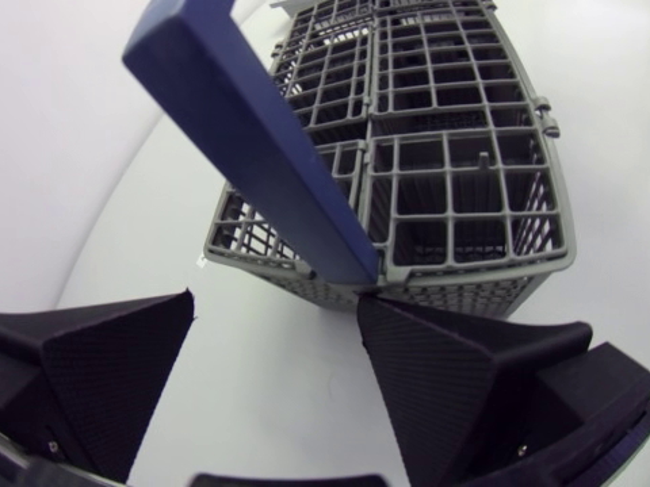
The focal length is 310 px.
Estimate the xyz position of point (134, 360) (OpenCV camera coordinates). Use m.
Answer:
(-0.045, 0.030, 0.061)

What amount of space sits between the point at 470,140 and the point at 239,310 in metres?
0.230

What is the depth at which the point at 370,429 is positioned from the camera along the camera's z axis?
18.0 cm

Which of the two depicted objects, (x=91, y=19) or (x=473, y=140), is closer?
(x=473, y=140)

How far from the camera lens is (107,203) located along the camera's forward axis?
494mm

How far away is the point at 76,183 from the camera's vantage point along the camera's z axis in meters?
0.446

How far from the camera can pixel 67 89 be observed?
362 mm

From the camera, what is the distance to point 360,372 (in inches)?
7.90

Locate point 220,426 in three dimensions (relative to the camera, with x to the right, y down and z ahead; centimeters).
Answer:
(-8.5, 16.3, 22.2)

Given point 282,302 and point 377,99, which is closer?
point 377,99

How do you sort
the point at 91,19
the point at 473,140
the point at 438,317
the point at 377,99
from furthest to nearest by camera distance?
1. the point at 91,19
2. the point at 377,99
3. the point at 473,140
4. the point at 438,317

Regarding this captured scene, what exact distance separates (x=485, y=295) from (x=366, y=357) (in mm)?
113

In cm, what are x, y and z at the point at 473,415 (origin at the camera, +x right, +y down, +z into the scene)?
(2.7, 3.1, 4.4)

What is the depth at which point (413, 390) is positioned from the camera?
6.7 centimetres

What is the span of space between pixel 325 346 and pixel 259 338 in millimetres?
60

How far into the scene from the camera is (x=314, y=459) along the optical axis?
184 millimetres

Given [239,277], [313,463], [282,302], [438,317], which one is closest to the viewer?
[438,317]

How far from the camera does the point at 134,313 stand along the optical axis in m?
0.063

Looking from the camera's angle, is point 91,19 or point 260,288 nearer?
point 260,288

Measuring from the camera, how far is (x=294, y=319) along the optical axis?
0.239 meters

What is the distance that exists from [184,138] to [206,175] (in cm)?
13.6

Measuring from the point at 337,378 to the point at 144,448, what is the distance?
0.801ft

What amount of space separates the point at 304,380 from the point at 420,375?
0.560 ft
